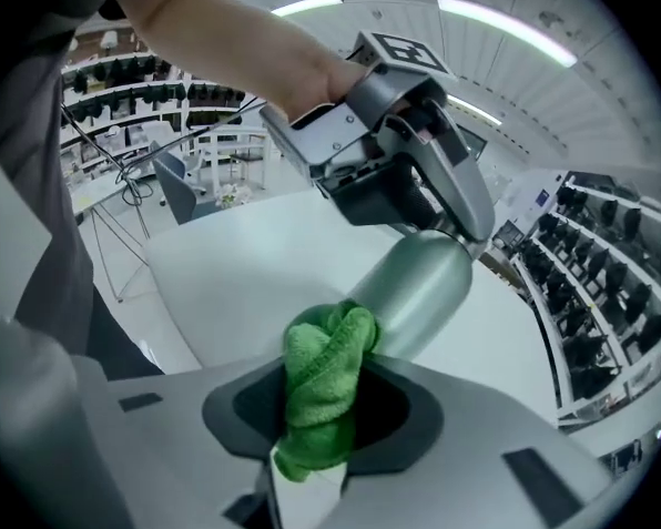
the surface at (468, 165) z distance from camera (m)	0.083
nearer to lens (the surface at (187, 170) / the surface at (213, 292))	surface at (213, 292)
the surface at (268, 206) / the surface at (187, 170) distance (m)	1.877
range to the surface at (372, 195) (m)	0.150
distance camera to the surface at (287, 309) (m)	0.166
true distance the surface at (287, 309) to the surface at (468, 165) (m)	0.193
